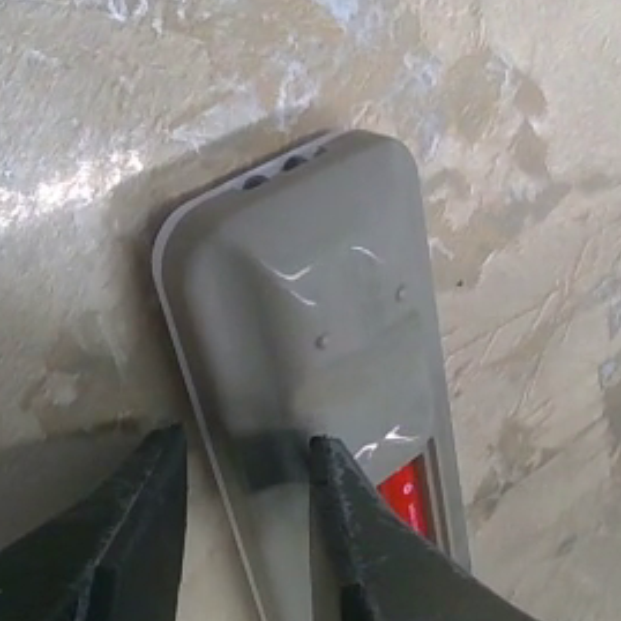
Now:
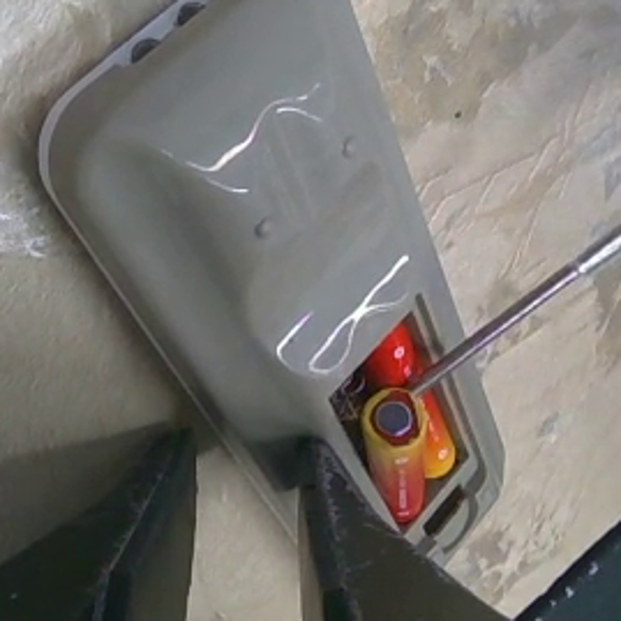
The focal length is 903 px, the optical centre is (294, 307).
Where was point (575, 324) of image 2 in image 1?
[587, 452]
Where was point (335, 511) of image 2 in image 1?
on the gripper
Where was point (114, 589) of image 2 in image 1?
on the gripper
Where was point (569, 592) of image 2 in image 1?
out of view
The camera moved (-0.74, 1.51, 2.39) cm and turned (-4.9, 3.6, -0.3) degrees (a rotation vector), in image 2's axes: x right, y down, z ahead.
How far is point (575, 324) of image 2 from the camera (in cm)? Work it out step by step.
Same point in image 1: (587, 452)
Lens distortion: small
Corrected for the turn = (587, 452) rotated by (4.9, -3.6, 0.3) degrees = (522, 373)
Shift in x = 522 − 575 = -53 px
Pixels from centre = 522 − 294 = 228 px
Depth = (focal length × move right − pixels from centre × move ahead) / shift = (903 × (-0.74) − 228 × 2.39) / (-53) = (-668.22 − 544.92) / (-53) = -1213.14 / (-53) = 22.9 cm
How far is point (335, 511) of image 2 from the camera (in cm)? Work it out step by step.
Same point in image 1: it moves with the camera, so can't triangulate
Depth by eye ≈ 10.7 cm
